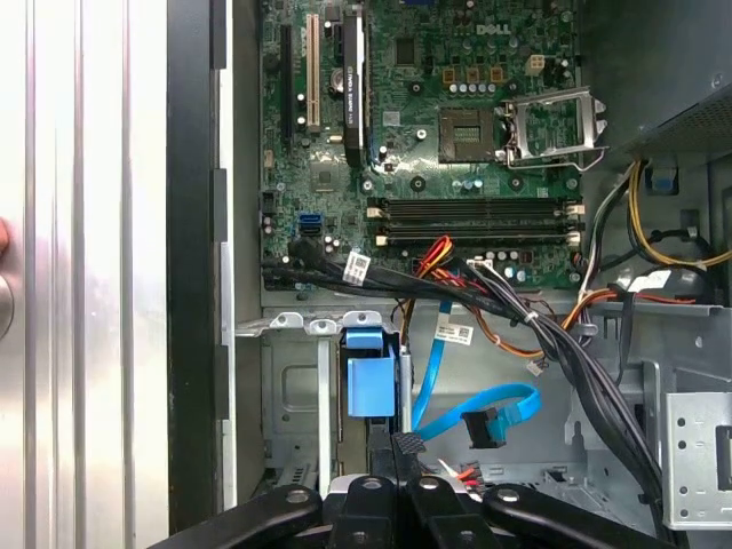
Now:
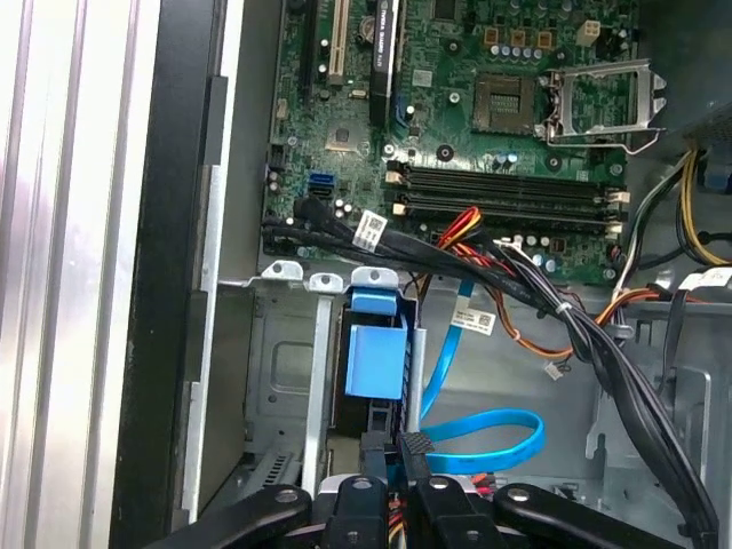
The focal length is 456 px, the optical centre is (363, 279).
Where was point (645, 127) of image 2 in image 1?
[591, 147]
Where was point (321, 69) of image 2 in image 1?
[300, 120]
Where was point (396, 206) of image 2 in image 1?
[378, 238]
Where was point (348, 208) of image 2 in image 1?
[336, 243]
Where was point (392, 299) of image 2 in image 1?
[379, 335]
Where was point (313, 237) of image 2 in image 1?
[308, 276]
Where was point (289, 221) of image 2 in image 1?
[285, 259]
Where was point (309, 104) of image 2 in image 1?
[292, 153]
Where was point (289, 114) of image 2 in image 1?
[276, 163]
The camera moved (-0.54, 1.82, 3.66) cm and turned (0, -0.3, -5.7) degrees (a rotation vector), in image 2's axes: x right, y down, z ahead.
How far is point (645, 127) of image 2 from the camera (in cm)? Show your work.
Match in image 1: (591, 147)
Lens distortion: small
Without the rotation = (591, 147) rotated by (0, 0.3, 5.7) degrees = (606, 170)
Disparity in y = 170 - 127 = 43 px
Pixels from centre = 170 - 279 = -109 px
Depth = (focal length * move down - pixels from centre * move ahead) / disparity = (456 * 1.82 - (-109) * 3.66) / 43 = (829.92 - (-398.94)) / 43 = 1228.86 / 43 = 28.6 cm
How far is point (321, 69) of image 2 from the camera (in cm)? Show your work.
Match in image 1: (300, 120)
Lens distortion: small
Without the rotation = (300, 120) rotated by (0, 0.3, 5.7) degrees = (319, 115)
Disparity in y = 115 - 69 = 46 px
Pixels from centre = 115 - 279 = -164 px
Depth = (focal length * move down - pixels from centre * move ahead) / disparity = (456 * 1.82 - (-164) * 3.66) / 46 = (829.92 - (-600.24)) / 46 = 1430.16 / 46 = 31.1 cm
